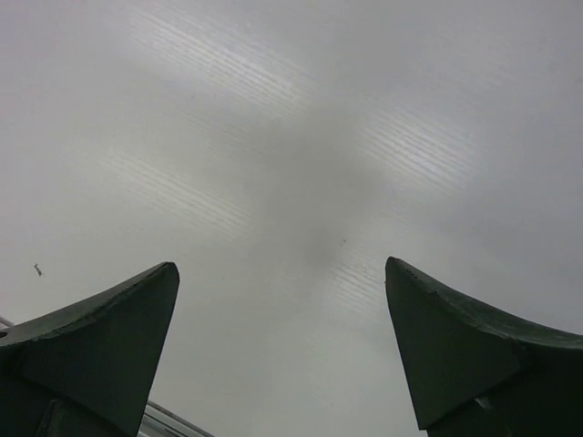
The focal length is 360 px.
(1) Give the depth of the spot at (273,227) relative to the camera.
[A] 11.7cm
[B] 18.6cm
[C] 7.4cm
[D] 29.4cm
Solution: D
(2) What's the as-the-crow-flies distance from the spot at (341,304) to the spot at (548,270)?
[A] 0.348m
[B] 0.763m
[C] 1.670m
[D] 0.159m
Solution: D
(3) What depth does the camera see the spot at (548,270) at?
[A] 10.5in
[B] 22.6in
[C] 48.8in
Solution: A
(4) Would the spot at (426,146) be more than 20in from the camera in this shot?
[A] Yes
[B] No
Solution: B
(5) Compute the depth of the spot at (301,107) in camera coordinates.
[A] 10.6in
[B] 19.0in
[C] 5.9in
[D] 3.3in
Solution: A
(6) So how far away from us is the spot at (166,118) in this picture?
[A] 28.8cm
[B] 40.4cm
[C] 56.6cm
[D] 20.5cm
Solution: A
